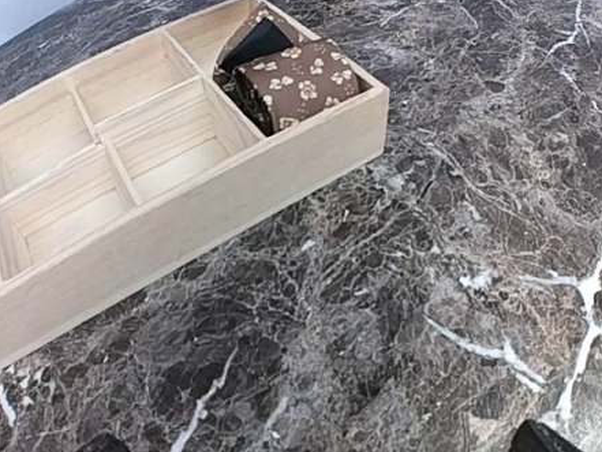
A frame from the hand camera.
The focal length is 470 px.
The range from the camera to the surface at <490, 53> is 14.2 inches.
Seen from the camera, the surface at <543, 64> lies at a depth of 13.8 inches.
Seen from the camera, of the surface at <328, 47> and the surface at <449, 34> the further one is the surface at <449, 34>.
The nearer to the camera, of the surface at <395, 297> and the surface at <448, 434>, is the surface at <448, 434>.
